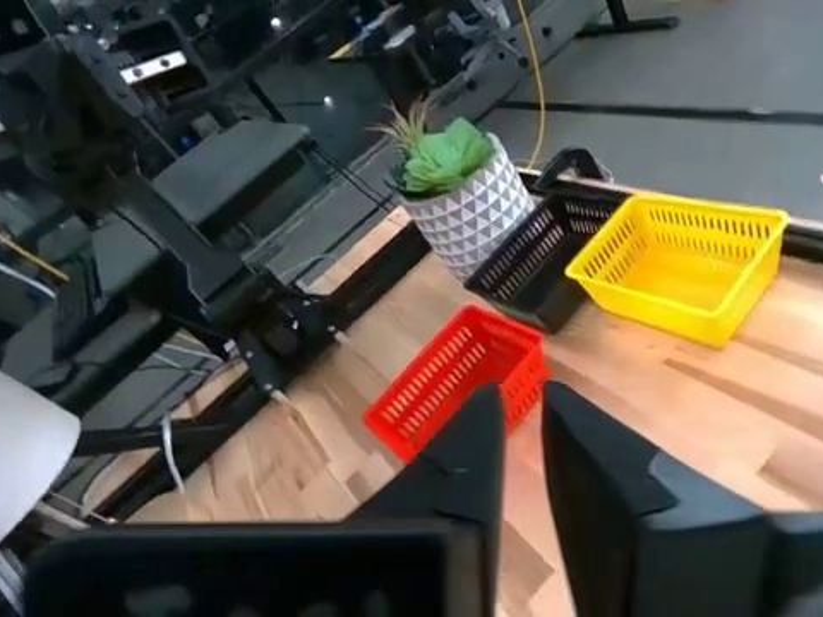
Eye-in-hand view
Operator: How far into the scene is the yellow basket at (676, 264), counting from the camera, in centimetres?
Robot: It's 53.1 cm away.
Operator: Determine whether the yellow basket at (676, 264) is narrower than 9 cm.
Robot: No.
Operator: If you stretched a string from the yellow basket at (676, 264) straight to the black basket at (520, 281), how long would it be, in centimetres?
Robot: 17.0 cm or so.
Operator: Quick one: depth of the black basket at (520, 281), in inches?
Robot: Somewhere near 24.6 in.
